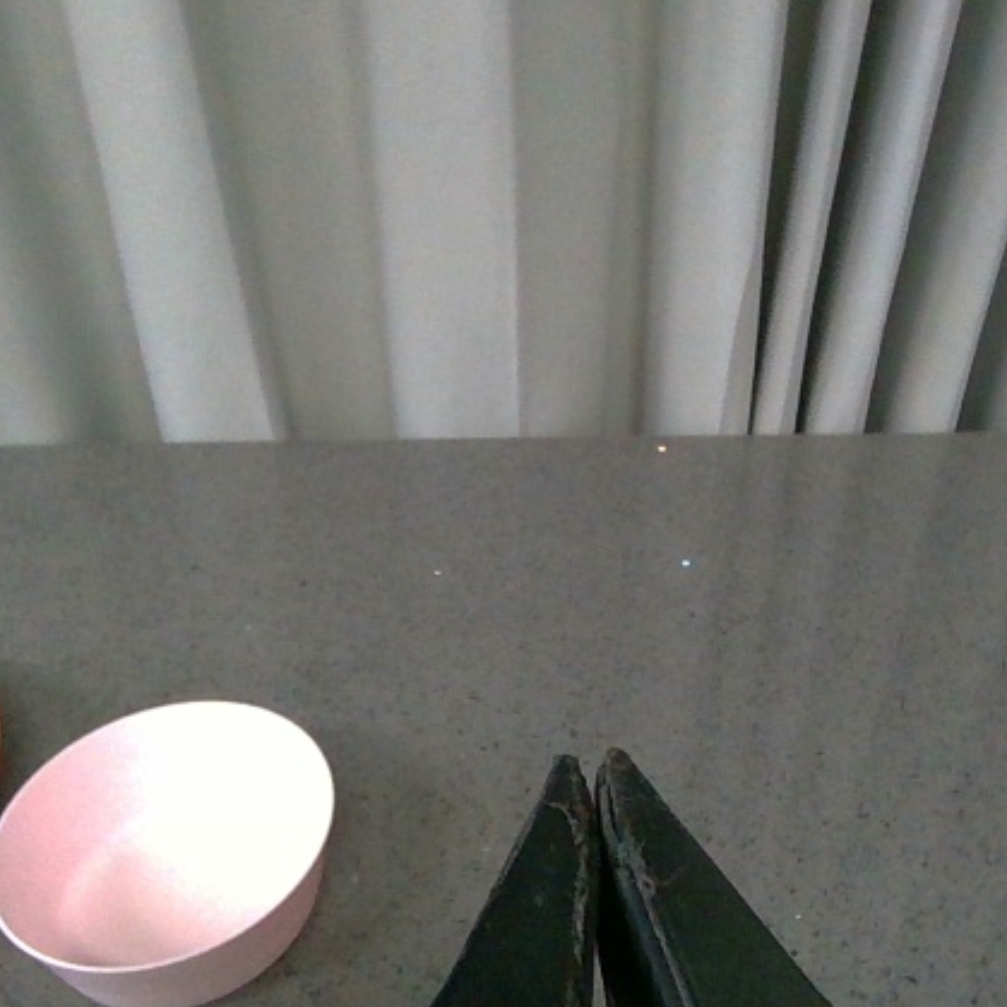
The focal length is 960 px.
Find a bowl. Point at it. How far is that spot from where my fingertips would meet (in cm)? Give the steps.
Where the fingertips would meet: pixel (590, 779), depth ≈ 10.0 cm
Bowl: pixel (155, 864), depth ≈ 37.0 cm
Ahead = object depth - fingertip depth = 37.0 - 10.0 = 27.0 cm
Right of the fingertips ≈ -14.8 cm
Down from the fingertips ≈ 9.4 cm
Straight-line distance = √(ahead² + right² + down²) = √(27.0² + (-14.8)² + 9.4²) = 32.2 cm
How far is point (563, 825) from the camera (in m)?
0.09
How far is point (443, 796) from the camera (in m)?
0.40
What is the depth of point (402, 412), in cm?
69.8
